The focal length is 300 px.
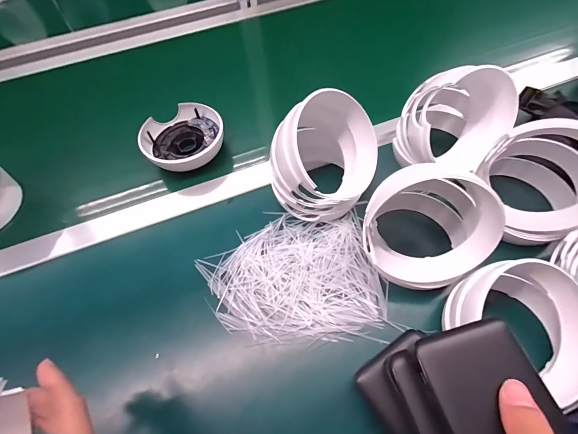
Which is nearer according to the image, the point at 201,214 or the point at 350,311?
the point at 350,311

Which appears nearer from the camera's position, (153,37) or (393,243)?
(393,243)

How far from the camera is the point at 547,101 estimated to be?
0.424 m

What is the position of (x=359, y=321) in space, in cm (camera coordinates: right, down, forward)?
(7.4, 10.9, 31.6)

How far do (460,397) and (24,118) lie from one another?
0.500 meters

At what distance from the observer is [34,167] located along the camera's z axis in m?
0.427

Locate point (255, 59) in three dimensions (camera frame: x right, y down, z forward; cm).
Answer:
(-8.9, -41.6, 79.8)

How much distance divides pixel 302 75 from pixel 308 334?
833 millimetres

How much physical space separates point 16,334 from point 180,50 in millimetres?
580

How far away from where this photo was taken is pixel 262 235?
374 millimetres

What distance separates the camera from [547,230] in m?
0.321

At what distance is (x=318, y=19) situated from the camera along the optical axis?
863mm

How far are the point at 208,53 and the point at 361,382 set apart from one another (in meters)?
0.731

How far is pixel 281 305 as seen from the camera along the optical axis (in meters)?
0.329

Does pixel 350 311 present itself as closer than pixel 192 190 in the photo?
Yes

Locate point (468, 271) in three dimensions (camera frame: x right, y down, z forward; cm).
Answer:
(17.4, 5.3, 29.2)

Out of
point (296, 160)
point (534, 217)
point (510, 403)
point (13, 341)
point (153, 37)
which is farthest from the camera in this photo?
point (153, 37)

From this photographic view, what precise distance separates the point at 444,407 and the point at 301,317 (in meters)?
0.152

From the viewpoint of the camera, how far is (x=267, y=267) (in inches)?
13.74

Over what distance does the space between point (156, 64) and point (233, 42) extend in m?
0.222

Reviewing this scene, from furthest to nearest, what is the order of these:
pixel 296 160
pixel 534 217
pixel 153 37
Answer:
pixel 153 37 → pixel 534 217 → pixel 296 160

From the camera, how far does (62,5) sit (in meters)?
0.796

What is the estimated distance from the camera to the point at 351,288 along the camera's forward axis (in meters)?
0.334
